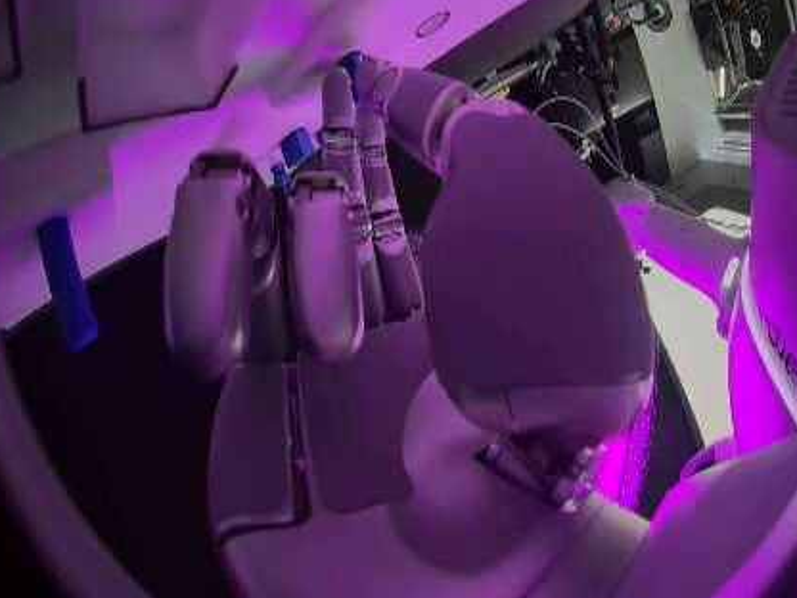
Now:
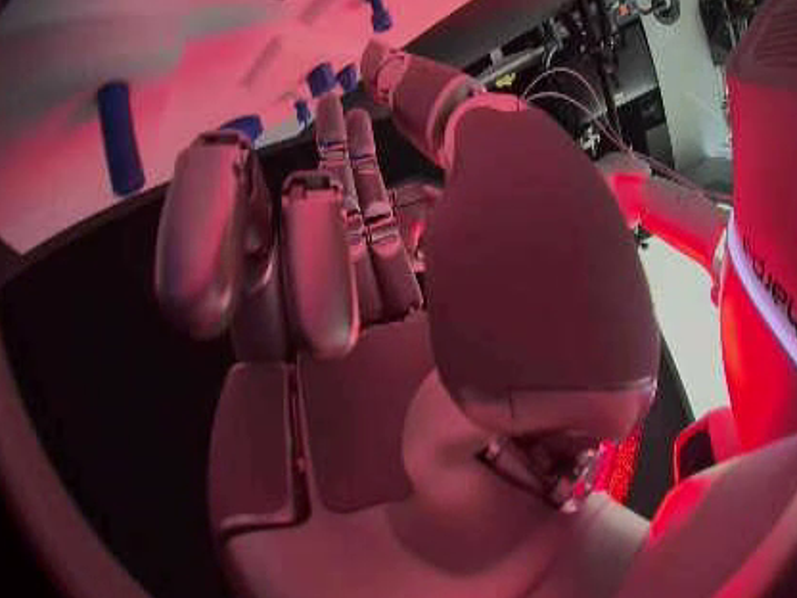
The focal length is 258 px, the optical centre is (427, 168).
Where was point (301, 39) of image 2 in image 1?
[264, 111]
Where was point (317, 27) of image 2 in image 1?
[282, 100]
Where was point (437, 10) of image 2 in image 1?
[428, 55]
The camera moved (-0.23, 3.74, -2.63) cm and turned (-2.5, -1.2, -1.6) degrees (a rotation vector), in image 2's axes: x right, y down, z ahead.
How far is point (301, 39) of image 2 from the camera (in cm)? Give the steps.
In image 1: (264, 111)
Lens distortion: too large to triangulate
Estimated depth ≈ 15.6 cm
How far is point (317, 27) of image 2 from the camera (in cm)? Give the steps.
In image 1: (282, 100)
Lens distortion: too large to triangulate
Estimated depth ≈ 15.3 cm
